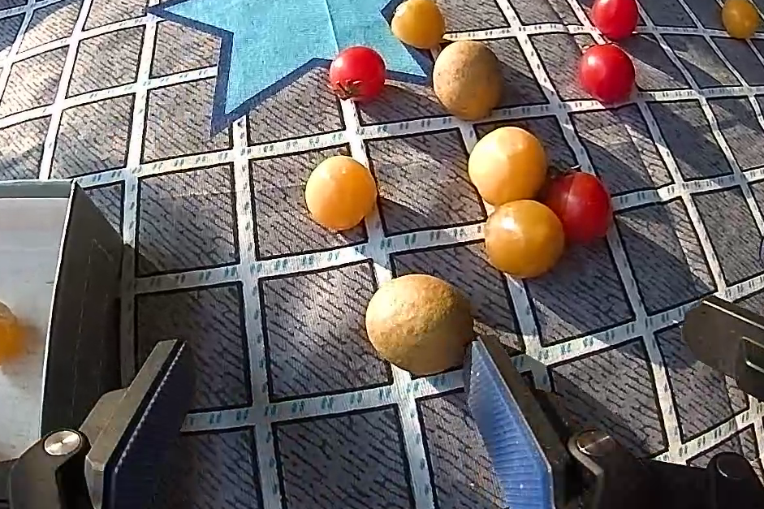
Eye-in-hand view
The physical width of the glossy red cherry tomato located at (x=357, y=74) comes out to 0.019 metres.
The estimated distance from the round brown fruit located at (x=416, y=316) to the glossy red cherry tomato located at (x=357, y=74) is 0.087 metres.
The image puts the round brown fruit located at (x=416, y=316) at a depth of 0.117 metres.
